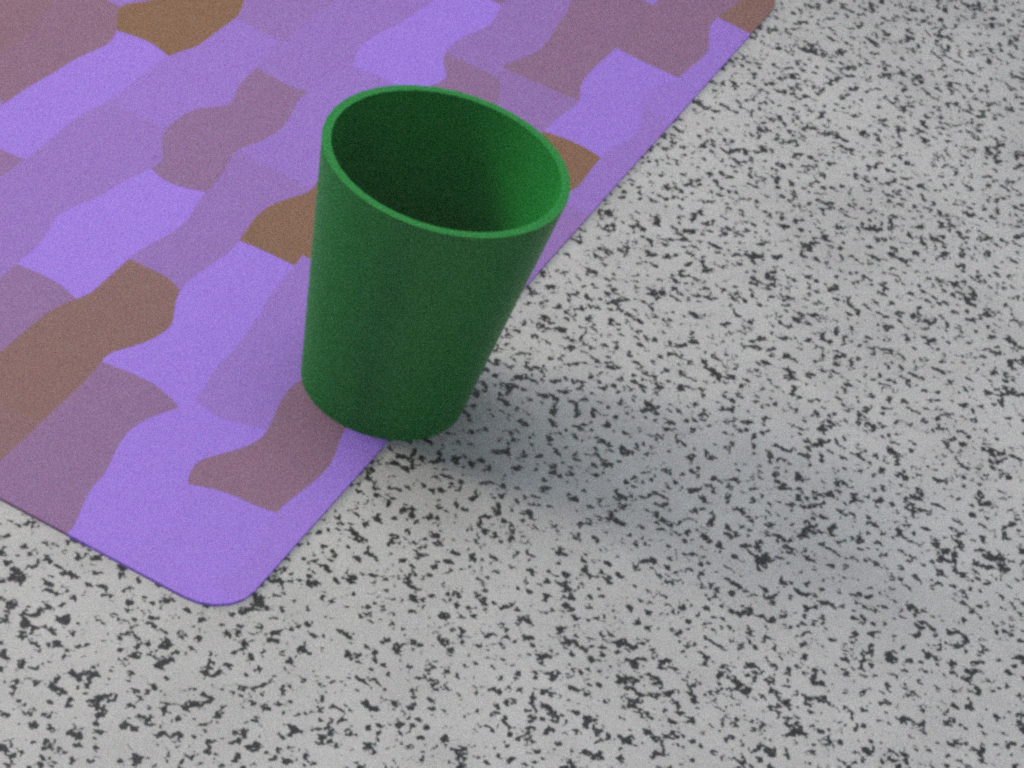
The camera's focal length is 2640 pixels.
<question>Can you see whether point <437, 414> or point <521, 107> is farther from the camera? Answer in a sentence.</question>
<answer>Point <521, 107> lies farther out.</answer>
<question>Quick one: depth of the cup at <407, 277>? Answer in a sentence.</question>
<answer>The camera is 32.5 in from the cup at <407, 277>.</answer>
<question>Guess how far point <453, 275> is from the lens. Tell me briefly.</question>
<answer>Roughly 32.4 in from the viewpoint.</answer>
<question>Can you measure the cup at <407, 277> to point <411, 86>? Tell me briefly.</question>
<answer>Around 3.1 in.</answer>
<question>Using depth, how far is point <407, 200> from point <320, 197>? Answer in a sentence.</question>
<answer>That's roughly 2.3 in.</answer>
